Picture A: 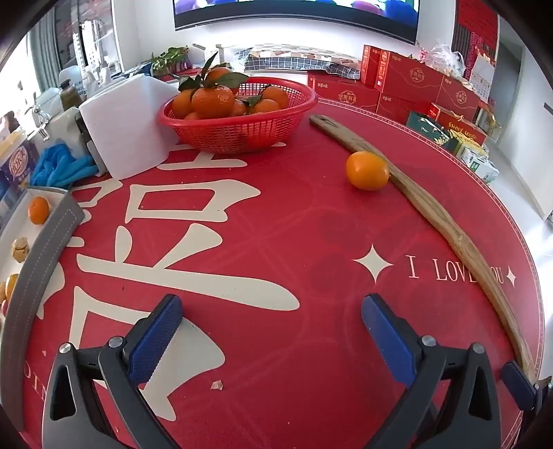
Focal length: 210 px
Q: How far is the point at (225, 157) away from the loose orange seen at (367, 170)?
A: roughly 13.1 centimetres
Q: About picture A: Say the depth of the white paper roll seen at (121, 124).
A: Roughly 14.1 centimetres from the viewpoint.
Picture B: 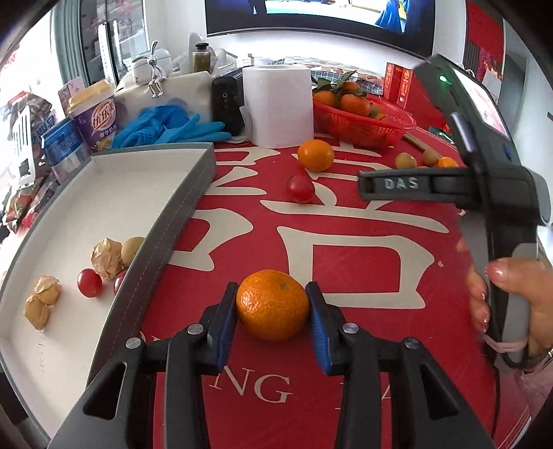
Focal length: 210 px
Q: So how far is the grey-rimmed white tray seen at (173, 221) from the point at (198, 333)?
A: About 9.3 centimetres apart.
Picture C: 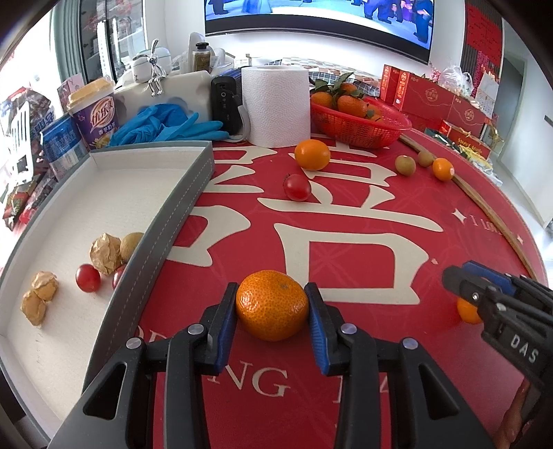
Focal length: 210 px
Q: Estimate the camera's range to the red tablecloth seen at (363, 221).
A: About 17.0 centimetres from the camera.
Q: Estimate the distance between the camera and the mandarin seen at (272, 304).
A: Maybe 9.2 centimetres.
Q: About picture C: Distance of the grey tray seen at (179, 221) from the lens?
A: Close to 15.7 centimetres.
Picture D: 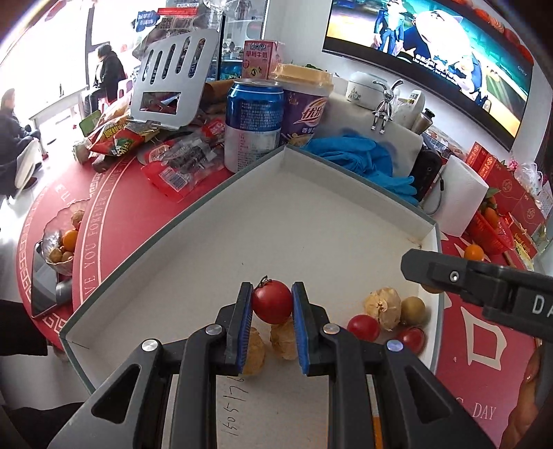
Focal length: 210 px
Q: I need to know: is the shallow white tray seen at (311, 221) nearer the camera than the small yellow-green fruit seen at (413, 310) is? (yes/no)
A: No.
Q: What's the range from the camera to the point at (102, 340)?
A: The depth is 10.0 centimetres.
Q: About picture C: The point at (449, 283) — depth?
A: Looks like 11.8 centimetres.
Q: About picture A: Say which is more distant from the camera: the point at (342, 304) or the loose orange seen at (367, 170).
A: The loose orange seen at (367, 170) sits farther back.
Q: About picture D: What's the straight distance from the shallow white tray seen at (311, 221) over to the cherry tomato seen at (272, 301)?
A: I'd say 11.6 centimetres.
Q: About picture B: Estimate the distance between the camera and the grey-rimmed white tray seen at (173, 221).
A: 14.0 centimetres from the camera.
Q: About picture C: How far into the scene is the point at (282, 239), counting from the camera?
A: Approximately 15.7 centimetres.
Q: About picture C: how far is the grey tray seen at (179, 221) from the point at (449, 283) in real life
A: approx 21.9 centimetres
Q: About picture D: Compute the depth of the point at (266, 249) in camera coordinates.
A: The camera is 17.5 centimetres from the point at (266, 249).
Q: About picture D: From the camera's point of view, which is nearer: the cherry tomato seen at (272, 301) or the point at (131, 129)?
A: I'd say the cherry tomato seen at (272, 301).
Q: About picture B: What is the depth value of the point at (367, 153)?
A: Around 24.0 centimetres.
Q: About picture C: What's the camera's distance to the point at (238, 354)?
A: 10.5 centimetres, roughly.
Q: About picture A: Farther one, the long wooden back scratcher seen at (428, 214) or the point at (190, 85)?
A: The point at (190, 85) is farther.
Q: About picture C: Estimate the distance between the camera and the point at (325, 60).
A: It's about 125.9 centimetres away.
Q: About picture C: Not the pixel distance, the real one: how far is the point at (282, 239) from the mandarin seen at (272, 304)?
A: It comes to 7.2 centimetres.
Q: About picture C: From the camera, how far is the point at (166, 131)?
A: Somewhere near 21.7 centimetres.
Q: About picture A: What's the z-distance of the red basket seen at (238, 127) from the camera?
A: About 15.3 centimetres from the camera.
